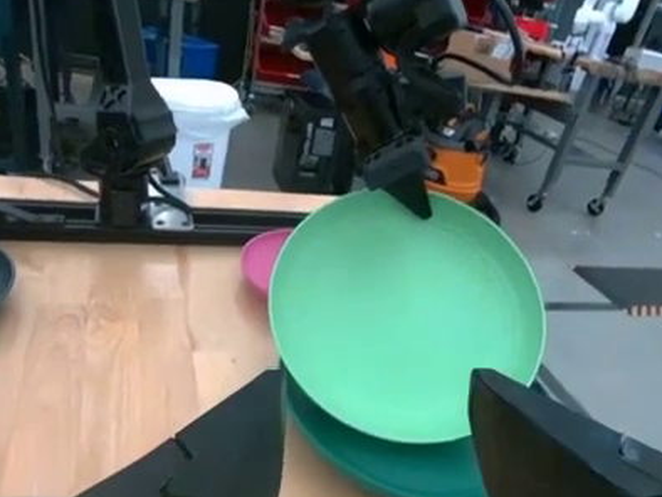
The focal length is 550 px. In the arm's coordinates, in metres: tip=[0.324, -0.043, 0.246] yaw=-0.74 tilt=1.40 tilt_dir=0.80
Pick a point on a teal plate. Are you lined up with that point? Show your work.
Teal plate: at (424, 476)
Spot straight below the gripper: below the picture
Error right in the picture ≈ 0.110 m
Error up in the picture ≈ 0.207 m
Picture right, in the arm's axes = (cos(yaw), sin(yaw)) = (cos(-0.74), sin(-0.74)) = (0.738, -0.674)
Picture up, in the arm's axes = (-sin(yaw), cos(yaw)) = (0.674, 0.738)
Move = error right × picture right + error up × picture up = 0.110 × (0.738, -0.674) + 0.207 × (0.674, 0.738) = (0.221, 0.079) m
Goal = tip + move = (0.324, -0.043) + (0.221, 0.079) = (0.545, 0.036) m
Distance to move = √(0.221² + 0.079²) = 0.235 m
Lined up (within 0.02 m)? 0.235 ≥ 0.02, so no
